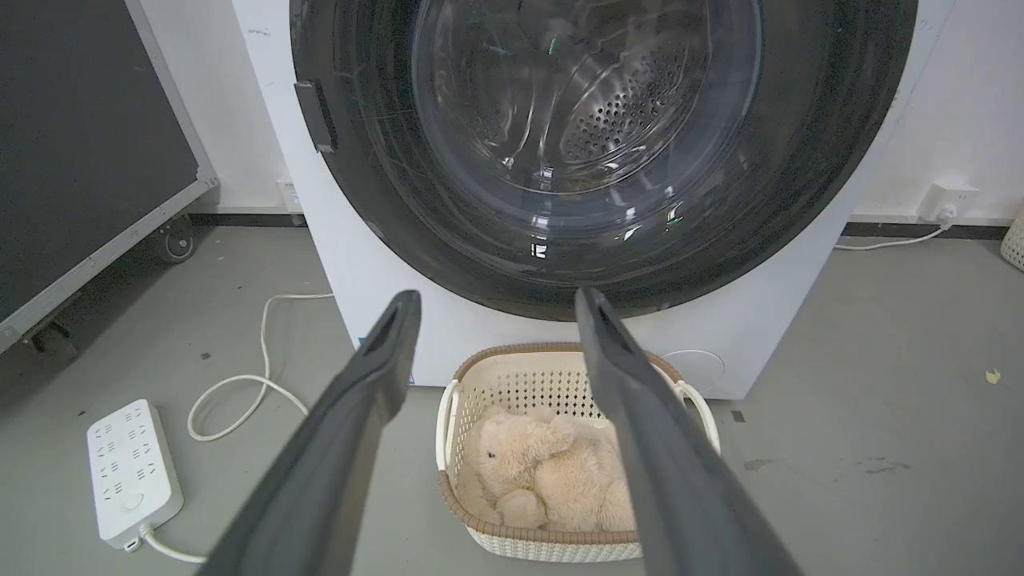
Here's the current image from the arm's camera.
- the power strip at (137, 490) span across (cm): 11.4
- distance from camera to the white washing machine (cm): 42.9
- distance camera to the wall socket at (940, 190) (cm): 89.8
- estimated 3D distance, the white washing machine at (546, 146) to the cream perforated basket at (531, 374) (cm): 31.4
